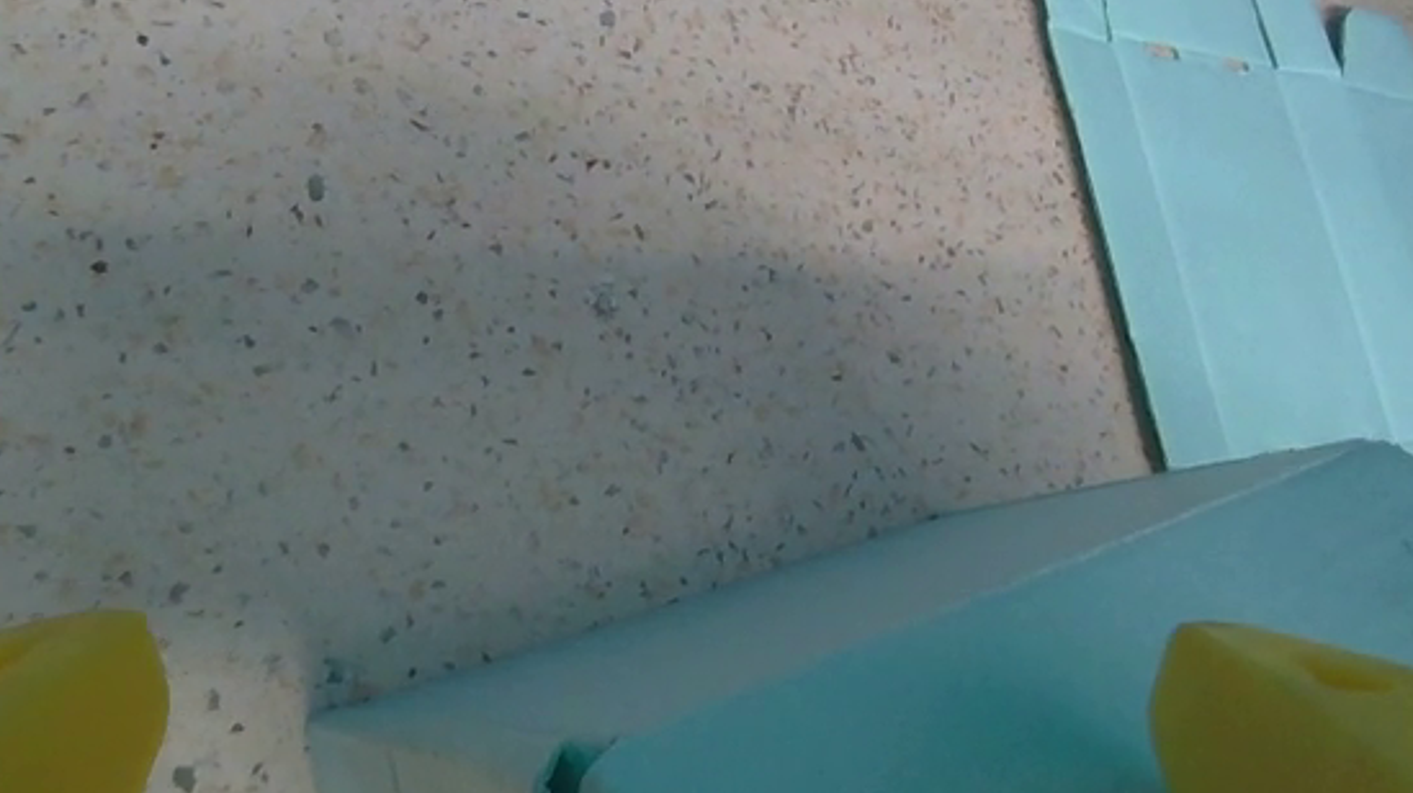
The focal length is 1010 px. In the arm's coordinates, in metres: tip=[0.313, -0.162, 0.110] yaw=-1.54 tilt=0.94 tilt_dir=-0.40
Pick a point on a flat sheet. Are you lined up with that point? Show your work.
Flat sheet: pixel (1246, 238)
Where the gripper would land if it went straight down: (634, 670)
Error right in the image ≈ 0.288 m
Error up in the image ≈ 0.141 m
Image right, in the arm's axes = (cos(yaw), sin(yaw)) = (cos(-1.54), sin(-1.54)) = (0.031, -1.000)
Image up, in the arm's axes = (-sin(yaw), cos(yaw)) = (1.000, 0.031)
Move = error right · image right + error up · image up = 0.288 · (0.031, -1.000) + 0.141 · (1.000, 0.031) = (0.150, -0.284) m
New position = tip + move = (0.313, -0.162) + (0.150, -0.284) = (0.463, -0.446) m
Length of the move = √(0.150² + (-0.284)²) = 0.321 m
Lined up (within 0.02 m)? 0.321 ≥ 0.02, so no
